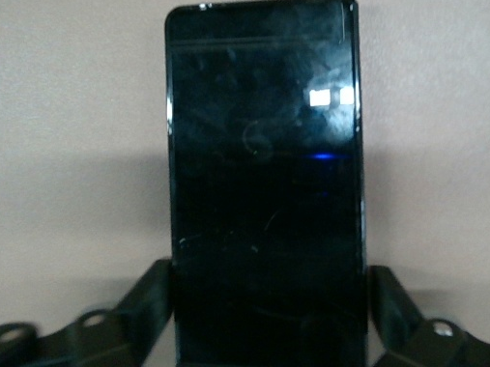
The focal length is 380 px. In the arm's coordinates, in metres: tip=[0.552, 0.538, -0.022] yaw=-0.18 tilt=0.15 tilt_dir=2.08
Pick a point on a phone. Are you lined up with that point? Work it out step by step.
Phone: at (265, 142)
Where the gripper would land: (276, 272)
Error right in the image ≈ 0.002 m
Error up in the image ≈ 0.058 m
Image right, in the arm's axes = (cos(yaw), sin(yaw)) = (cos(-0.18), sin(-0.18)) = (0.984, -0.179)
Image up, in the arm's axes = (-sin(yaw), cos(yaw)) = (0.179, 0.984)
Move = error right × image right + error up × image up = 0.002 × (0.984, -0.179) + 0.058 × (0.179, 0.984) = (0.012, 0.057) m
Target = tip + move = (0.552, 0.538) + (0.012, 0.057) = (0.564, 0.595) m
Length of the move = √(0.012² + 0.057²) = 0.058 m
Lined up (within 0.02 m)? 0.058 ≥ 0.02, so no
